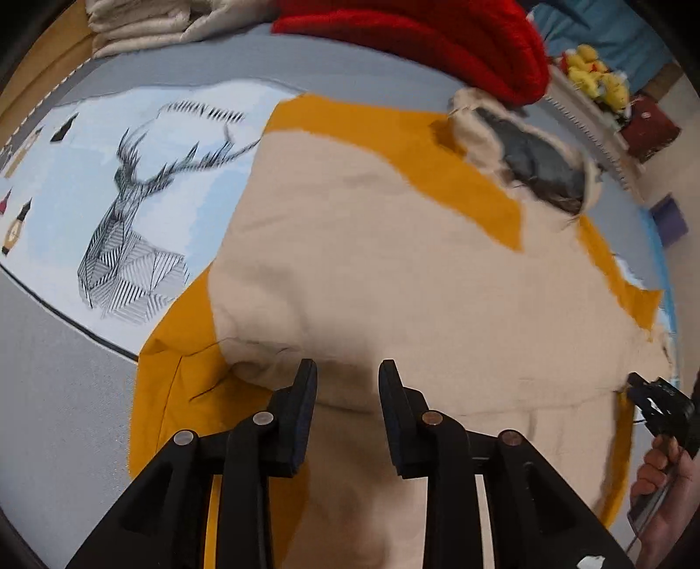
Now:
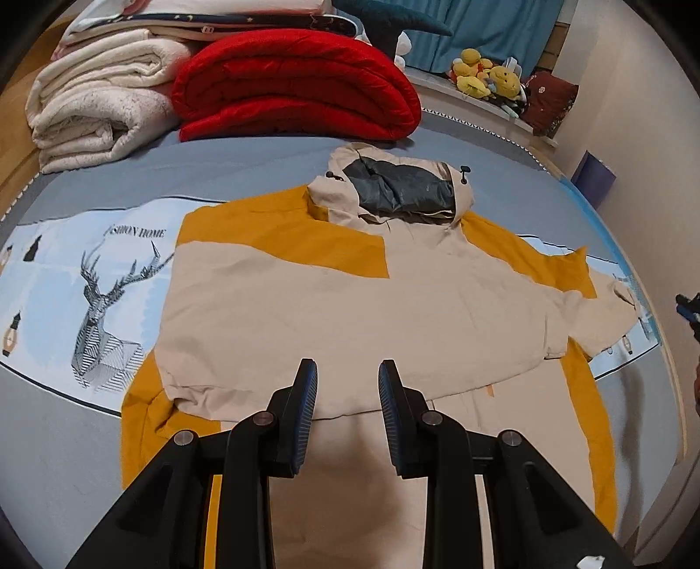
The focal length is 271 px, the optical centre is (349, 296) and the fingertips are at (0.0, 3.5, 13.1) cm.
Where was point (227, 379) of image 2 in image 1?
[318, 338]
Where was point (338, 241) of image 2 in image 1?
[478, 190]
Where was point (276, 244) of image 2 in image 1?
[411, 168]
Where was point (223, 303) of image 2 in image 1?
[333, 225]
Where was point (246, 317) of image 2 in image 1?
[362, 252]
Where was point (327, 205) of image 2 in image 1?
[467, 145]
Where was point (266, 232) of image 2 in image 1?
[396, 149]
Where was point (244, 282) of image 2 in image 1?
[364, 203]
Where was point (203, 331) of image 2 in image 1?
[296, 259]
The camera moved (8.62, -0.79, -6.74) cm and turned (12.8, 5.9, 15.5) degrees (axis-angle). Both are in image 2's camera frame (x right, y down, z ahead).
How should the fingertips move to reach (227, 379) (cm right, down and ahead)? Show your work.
In image 1: (318, 338)
Lens distortion: too large to triangulate
Depth ≈ 21.2 cm
Right of the camera ≈ -10.6 cm
Down from the camera ≈ 7.2 cm
From the fingertips = (right, down, depth) − fingertips = (-10.6, 7.2, 21.2) − (0.0, 3.5, 13.1) = (-10.6, 3.7, 8.1) cm
Between the fingers? no
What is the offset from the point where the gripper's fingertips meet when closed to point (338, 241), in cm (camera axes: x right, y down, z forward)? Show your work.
In image 1: (478, 190)
Lens distortion: too large to triangulate
Depth ≈ 31.5 cm
Right of the camera ≈ -1.3 cm
Down from the camera ≈ -6.6 cm
From the fingertips = (right, down, depth) − fingertips = (-1.3, -6.6, 31.5) − (0.0, 3.5, 13.1) = (-1.3, -10.1, 18.4) cm
Between the fingers? no
